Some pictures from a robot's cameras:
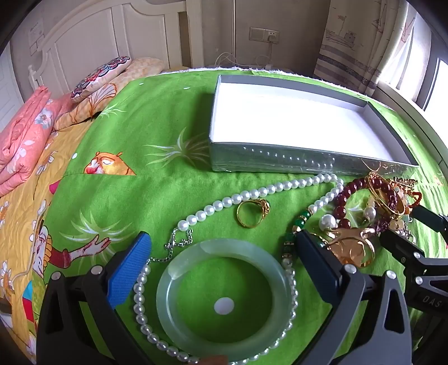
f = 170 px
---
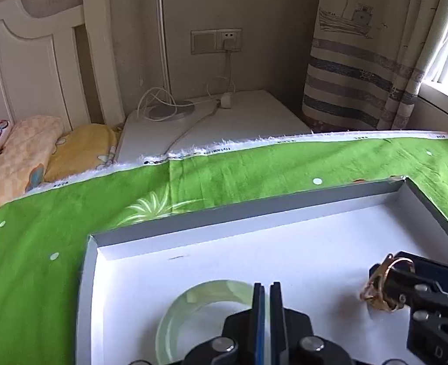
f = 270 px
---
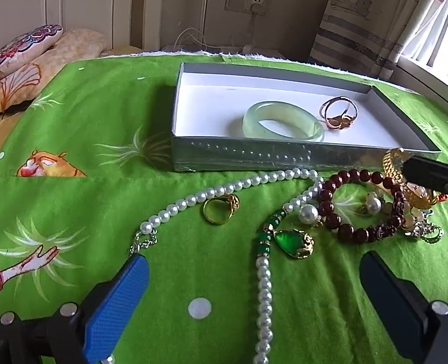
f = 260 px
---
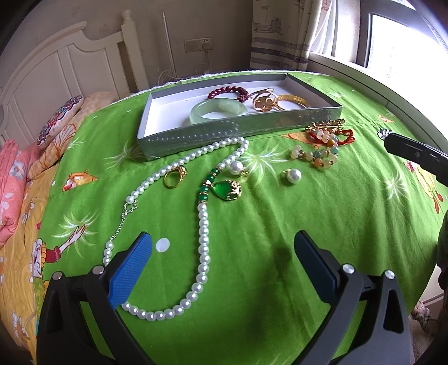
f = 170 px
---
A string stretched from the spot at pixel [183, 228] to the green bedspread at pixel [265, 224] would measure 6.6 centimetres.
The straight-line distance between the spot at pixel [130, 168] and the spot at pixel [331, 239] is 21.7 centimetres.
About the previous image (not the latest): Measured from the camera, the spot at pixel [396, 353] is 10.1 centimetres away.
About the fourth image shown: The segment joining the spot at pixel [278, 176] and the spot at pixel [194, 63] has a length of 104.5 centimetres.
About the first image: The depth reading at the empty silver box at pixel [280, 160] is 13.3 centimetres.
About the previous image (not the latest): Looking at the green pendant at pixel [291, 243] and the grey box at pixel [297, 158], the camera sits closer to the green pendant.
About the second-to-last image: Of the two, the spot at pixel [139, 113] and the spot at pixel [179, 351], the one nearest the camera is the spot at pixel [179, 351].
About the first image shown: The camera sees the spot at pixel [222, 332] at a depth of 7.7 centimetres.
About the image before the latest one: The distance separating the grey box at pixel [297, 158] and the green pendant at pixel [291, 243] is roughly 7.3 centimetres.
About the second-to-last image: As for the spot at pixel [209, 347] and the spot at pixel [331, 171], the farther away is the spot at pixel [331, 171].
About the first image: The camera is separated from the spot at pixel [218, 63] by 77.4 centimetres.
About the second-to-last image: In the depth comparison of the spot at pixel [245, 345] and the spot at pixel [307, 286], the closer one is the spot at pixel [245, 345].
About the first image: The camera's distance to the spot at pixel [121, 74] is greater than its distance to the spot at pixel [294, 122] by 38.4 centimetres.
